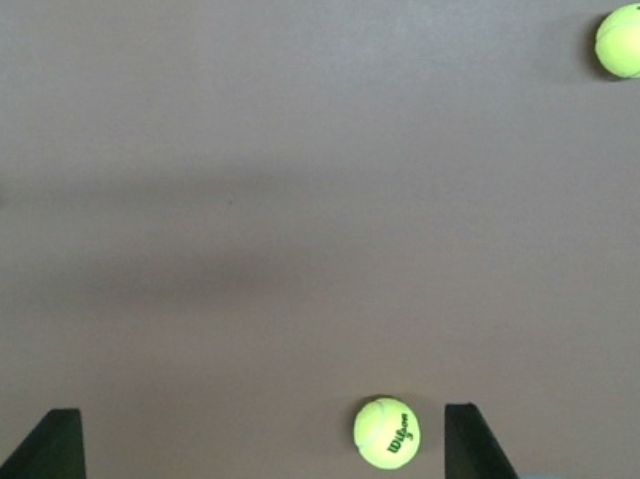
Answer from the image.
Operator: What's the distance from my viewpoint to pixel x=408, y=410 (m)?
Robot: 0.657 m
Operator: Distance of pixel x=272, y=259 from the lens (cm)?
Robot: 64.5 cm
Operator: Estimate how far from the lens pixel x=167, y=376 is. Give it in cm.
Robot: 67.9 cm
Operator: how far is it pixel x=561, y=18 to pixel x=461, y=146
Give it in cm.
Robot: 15.5 cm
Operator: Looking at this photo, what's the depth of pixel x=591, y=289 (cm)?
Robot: 65.3 cm
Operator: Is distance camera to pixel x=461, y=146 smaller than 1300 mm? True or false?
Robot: true
